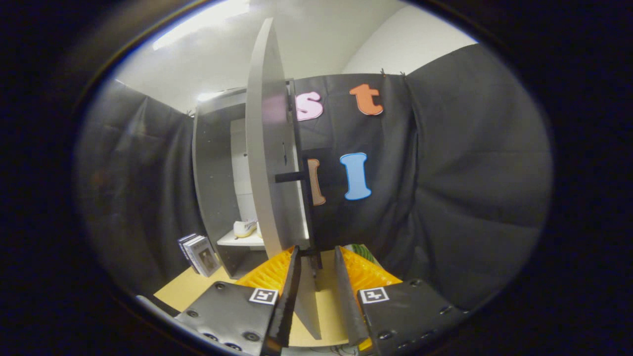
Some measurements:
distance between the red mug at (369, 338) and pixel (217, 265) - no red mug visible
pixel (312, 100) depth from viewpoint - 904 mm
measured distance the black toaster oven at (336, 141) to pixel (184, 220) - not in frame
